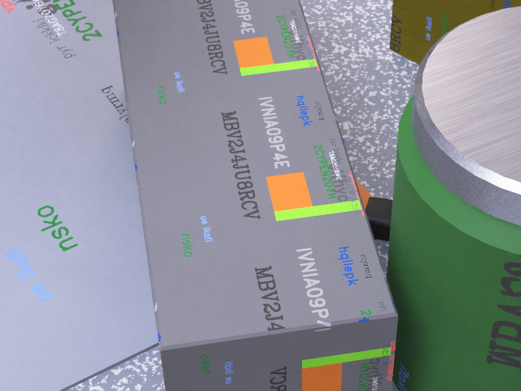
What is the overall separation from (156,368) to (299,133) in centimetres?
9.5

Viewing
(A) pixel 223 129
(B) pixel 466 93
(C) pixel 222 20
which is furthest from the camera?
(C) pixel 222 20

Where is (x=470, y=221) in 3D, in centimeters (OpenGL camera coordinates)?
(5.6, -0.7, -32.5)

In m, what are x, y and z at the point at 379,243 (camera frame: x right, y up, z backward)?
(0.044, -0.018, -0.454)

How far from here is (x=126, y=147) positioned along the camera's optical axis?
19.32 inches

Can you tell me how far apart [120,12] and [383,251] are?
129 millimetres

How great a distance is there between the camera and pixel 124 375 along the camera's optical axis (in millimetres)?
416

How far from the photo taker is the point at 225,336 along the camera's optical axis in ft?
1.10

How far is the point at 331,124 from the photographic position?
1.297ft

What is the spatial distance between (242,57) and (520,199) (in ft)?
0.46

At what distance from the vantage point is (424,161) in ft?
1.10

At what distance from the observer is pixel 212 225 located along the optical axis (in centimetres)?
36.6

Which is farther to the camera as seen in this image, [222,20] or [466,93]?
[222,20]

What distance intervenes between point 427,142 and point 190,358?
8.8cm

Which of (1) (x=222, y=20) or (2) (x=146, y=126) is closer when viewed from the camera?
(2) (x=146, y=126)

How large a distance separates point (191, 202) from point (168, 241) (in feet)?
0.06

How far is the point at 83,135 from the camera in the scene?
0.50m

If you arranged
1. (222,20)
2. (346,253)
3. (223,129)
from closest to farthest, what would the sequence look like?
(346,253) → (223,129) → (222,20)

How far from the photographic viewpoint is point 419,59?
0.52 meters

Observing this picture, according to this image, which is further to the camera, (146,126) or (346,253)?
(146,126)

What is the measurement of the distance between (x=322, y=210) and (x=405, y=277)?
32 mm

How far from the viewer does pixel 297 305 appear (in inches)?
13.53

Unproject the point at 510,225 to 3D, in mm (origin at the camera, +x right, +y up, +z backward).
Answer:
(65, -8, -320)
